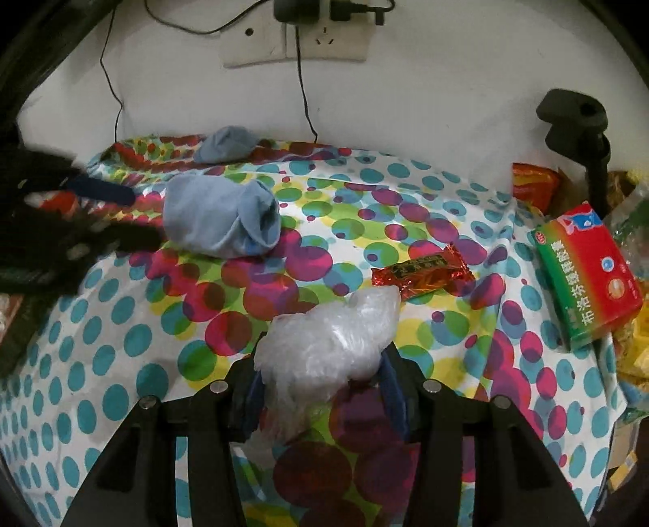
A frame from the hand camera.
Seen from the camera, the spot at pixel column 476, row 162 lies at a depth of 9.2 in.
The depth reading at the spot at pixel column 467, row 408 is 2.5 in.
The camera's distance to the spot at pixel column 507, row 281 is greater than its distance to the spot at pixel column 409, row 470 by 2.6 in.
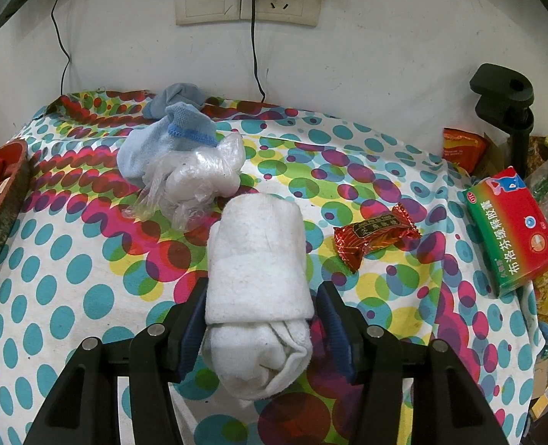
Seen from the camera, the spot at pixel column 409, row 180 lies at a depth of 8.1 in.
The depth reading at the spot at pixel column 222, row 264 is 3.5 in.
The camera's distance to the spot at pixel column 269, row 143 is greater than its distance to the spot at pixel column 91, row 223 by 2.9 in.
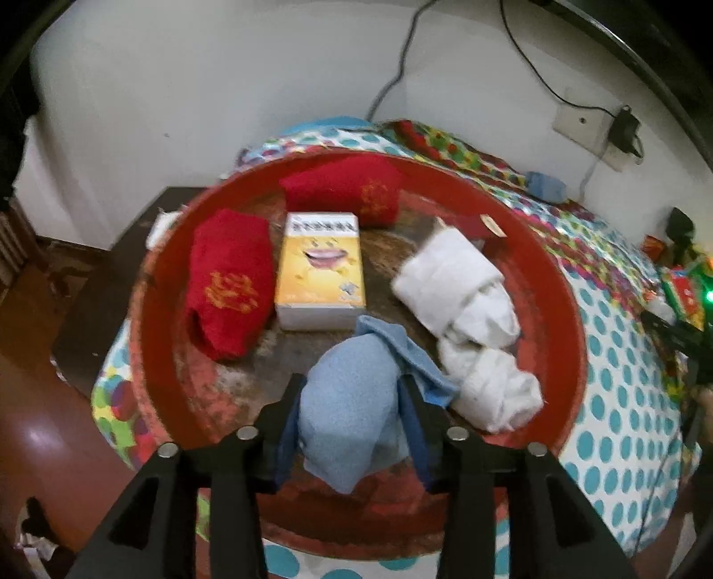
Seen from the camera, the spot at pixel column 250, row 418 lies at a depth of 5.5 in.
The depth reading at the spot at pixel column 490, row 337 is 5.4 in.
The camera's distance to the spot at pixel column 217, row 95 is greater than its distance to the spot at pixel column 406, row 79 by 2.0 in.
